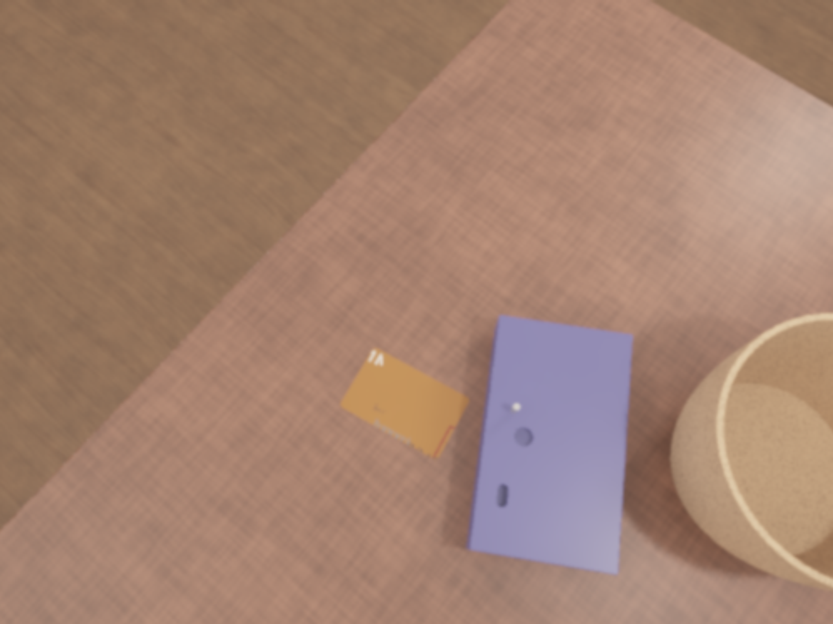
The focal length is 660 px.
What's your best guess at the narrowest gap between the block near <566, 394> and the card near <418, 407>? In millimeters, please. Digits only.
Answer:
12
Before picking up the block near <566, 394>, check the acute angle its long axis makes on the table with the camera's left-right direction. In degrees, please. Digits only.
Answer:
81
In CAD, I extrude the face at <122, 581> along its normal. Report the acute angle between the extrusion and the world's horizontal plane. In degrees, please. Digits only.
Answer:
90
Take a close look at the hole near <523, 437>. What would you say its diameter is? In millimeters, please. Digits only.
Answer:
13
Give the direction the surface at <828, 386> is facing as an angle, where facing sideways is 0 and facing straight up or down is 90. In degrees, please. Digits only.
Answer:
12
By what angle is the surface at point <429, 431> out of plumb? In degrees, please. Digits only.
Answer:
90
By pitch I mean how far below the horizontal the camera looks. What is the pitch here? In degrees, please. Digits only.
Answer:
71
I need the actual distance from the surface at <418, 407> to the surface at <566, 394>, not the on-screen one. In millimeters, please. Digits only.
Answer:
112
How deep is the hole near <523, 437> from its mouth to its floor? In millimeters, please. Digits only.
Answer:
5
